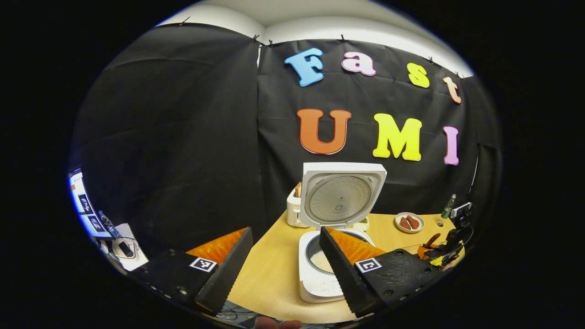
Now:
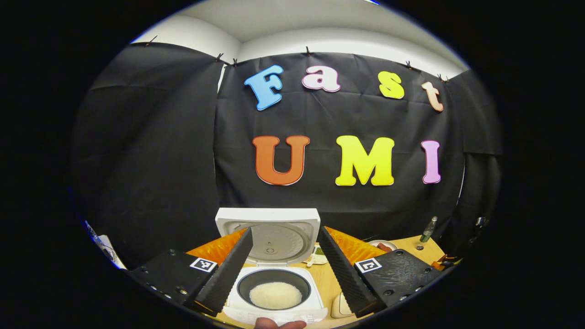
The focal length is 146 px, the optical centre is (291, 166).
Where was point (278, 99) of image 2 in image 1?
[320, 78]
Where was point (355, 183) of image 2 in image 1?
[389, 155]
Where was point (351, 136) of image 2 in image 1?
[386, 115]
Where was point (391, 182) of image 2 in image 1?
[419, 158]
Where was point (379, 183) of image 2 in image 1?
[409, 157]
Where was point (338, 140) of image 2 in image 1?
[375, 116]
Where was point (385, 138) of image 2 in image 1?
[414, 119]
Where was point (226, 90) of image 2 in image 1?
[265, 67]
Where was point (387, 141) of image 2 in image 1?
[416, 122]
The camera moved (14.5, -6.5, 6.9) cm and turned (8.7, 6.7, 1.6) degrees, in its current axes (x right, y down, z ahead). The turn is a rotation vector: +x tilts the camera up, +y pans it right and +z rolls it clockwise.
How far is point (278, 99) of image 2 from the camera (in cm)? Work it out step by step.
Match in image 1: (320, 78)
Lens distortion: too large to triangulate
Depth by eye ≈ 74.8 cm
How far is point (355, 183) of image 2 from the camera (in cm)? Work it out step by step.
Match in image 1: (389, 155)
Lens distortion: too large to triangulate
Depth by eye ≈ 69.9 cm
